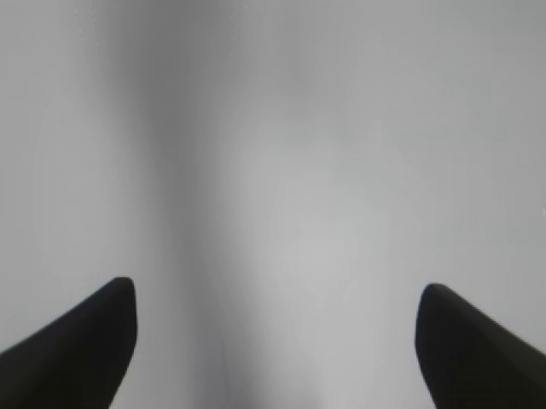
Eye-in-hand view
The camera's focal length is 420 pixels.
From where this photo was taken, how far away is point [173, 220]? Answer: 33.3 cm.
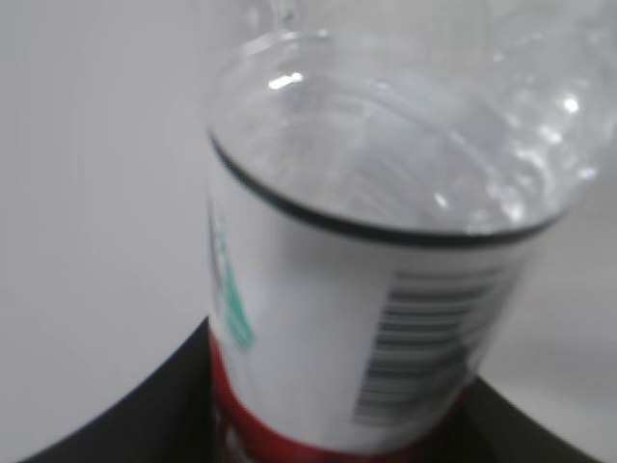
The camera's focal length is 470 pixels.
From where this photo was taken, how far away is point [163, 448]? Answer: 7.0 cm.
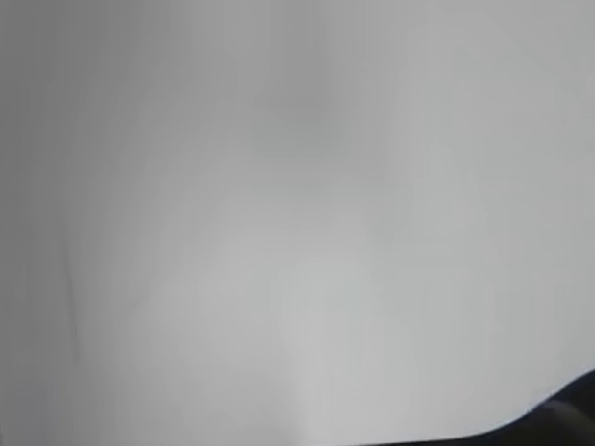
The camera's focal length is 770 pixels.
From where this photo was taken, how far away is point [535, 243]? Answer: 29.2 cm.
